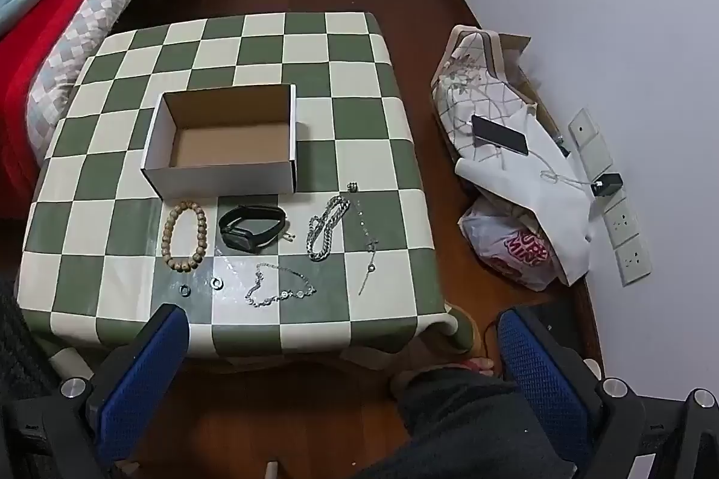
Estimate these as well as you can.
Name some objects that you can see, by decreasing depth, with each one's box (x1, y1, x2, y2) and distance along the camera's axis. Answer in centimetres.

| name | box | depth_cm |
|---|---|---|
| black smartphone | [472, 114, 529, 155] | 85.1 |
| white plastic bag | [458, 197, 559, 292] | 80.8 |
| black power adapter | [591, 173, 623, 197] | 67.5 |
| open cardboard box | [142, 84, 296, 202] | 49.2 |
| silver chain necklace | [306, 195, 350, 262] | 46.0 |
| black smart wristband | [218, 205, 287, 253] | 41.3 |
| wooden bead bracelet | [162, 201, 207, 273] | 40.1 |

